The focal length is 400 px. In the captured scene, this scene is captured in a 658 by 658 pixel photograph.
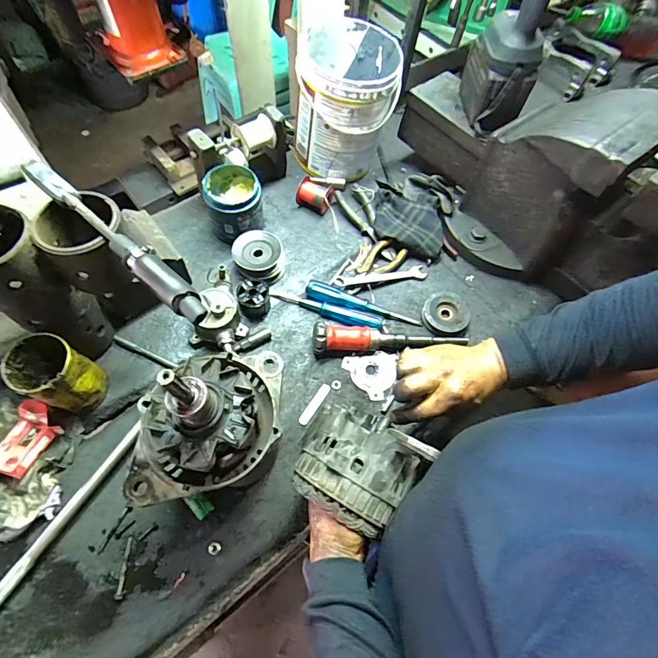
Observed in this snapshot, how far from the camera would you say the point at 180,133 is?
0.96 m

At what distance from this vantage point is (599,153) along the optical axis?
18.72 inches

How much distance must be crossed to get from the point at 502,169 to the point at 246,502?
62.1cm

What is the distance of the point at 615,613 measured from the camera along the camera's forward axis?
0.18 meters

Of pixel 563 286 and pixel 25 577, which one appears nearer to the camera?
pixel 25 577

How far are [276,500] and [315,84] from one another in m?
0.63

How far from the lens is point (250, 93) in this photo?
1.19 meters

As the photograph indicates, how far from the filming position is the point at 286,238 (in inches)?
28.73

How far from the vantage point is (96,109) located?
7.029ft

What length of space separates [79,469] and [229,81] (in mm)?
1441

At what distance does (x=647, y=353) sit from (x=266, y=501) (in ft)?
1.57

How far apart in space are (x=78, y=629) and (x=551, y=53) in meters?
1.38

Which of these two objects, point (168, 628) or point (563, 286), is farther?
point (563, 286)

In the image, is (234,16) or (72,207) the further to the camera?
(234,16)

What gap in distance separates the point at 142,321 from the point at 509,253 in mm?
618

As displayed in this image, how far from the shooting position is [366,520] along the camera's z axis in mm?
411

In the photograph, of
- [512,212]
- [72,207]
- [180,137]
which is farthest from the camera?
[180,137]

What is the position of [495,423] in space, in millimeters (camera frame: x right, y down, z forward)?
(155, 88, 371)

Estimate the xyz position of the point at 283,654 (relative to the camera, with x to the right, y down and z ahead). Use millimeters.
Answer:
(-125, 898, 1103)

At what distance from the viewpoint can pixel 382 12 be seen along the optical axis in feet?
4.17

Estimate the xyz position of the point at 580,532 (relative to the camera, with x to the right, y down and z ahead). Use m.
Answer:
(0.142, 0.114, 0.225)

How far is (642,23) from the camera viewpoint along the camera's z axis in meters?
1.00

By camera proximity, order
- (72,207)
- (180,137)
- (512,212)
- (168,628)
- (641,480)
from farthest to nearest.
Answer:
(180,137) > (512,212) > (168,628) > (72,207) > (641,480)
